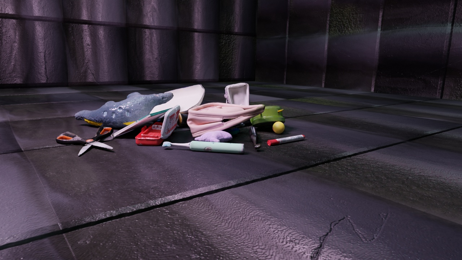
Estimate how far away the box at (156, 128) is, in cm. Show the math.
Opposite edges: (135, 142), (179, 113)
Actual span ≈ 16.1 cm
Span in pixels = sqrt((179 - 135)^2 + (142 - 113)^2) = 53 px
Focal length ≈ 330 px
Depth = focal length * actual span / span in pixels = 330 * 16.1 / 53 = 100.2 cm
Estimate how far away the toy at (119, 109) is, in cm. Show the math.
Opposite edges: (75, 117), (173, 94)
Actual span ≈ 35.5 cm
Span in pixels = sqrt((173 - 75)^2 + (117 - 94)^2) = 101 px
Depth = focal length * actual span / span in pixels = 330 * 35.5 / 101 = 116.0 cm
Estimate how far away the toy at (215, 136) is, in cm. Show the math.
Opposite edges: (194, 138), (232, 138)
Actual span ≈ 10.8 cm
Span in pixels = 232 - 194 = 38 px
Depth = focal length * actual span / span in pixels = 330 * 10.8 / 38 = 93.8 cm
